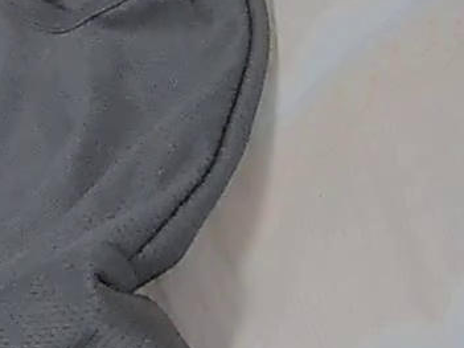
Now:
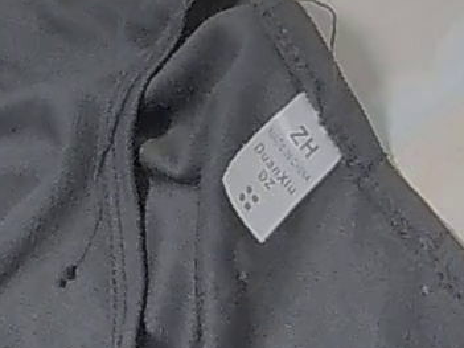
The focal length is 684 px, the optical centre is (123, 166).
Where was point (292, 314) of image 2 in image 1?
out of view
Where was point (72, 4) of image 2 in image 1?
out of view
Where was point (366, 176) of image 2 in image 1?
out of view
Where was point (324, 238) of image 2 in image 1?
out of view
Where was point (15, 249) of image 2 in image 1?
out of view
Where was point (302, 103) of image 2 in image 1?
out of view
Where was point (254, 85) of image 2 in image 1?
out of view
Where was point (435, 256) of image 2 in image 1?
out of view
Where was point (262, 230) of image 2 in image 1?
out of view
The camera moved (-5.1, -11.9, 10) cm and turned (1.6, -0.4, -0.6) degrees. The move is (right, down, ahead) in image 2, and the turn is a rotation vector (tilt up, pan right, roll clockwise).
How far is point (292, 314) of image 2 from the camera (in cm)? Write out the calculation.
Same point in image 1: out of view, so can't triangulate
Estimated depth ≈ 16.4 cm
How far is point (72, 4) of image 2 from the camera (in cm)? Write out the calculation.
Same point in image 1: out of view, so can't triangulate
Estimated depth ≈ 26.1 cm
